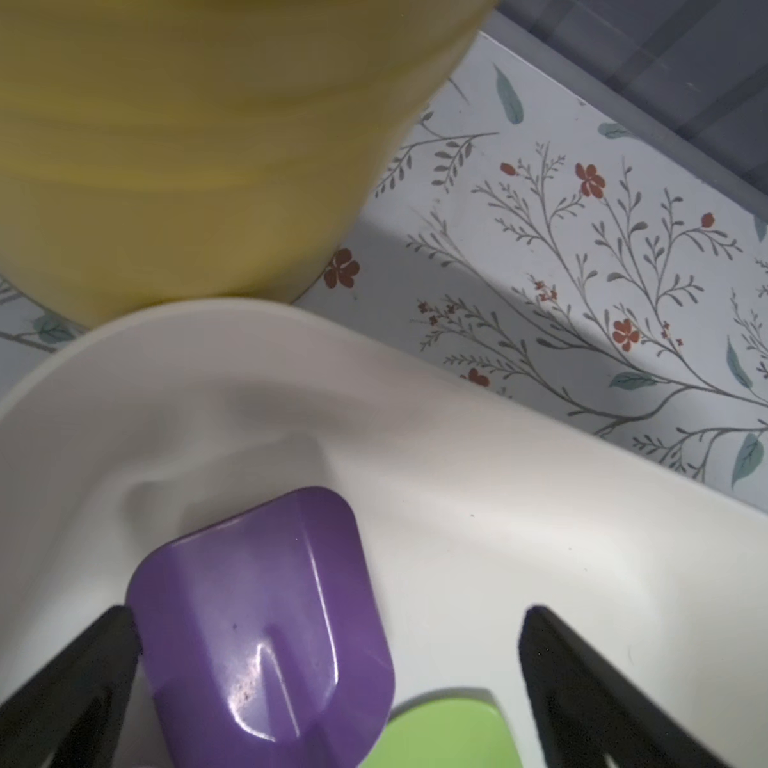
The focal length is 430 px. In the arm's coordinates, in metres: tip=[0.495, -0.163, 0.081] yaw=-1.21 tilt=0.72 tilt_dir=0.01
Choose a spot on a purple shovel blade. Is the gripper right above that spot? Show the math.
Purple shovel blade: pixel (269, 670)
Spot straight below the gripper: (286, 581)
Gap right in the picture ≈ -0.005 m
Gap up in the picture ≈ -0.024 m
Picture right, in the arm's axes = (cos(yaw), sin(yaw)) = (cos(-1.21), sin(-1.21)) = (0.353, -0.936)
Picture up, in the arm's axes = (-sin(yaw), cos(yaw)) = (0.936, 0.353)
Move = gap right * picture right + gap up * picture up = -0.005 * (0.353, -0.936) + (-0.024) * (0.936, 0.353) = (-0.024, -0.004) m
Target = tip + move = (0.495, -0.163) + (-0.024, -0.004) = (0.471, -0.167) m
Distance to move = sqrt((-0.024)^2 + (-0.004)^2) = 0.024 m
Lined up (within 0.02 m)? 0.024 >= 0.02, so no
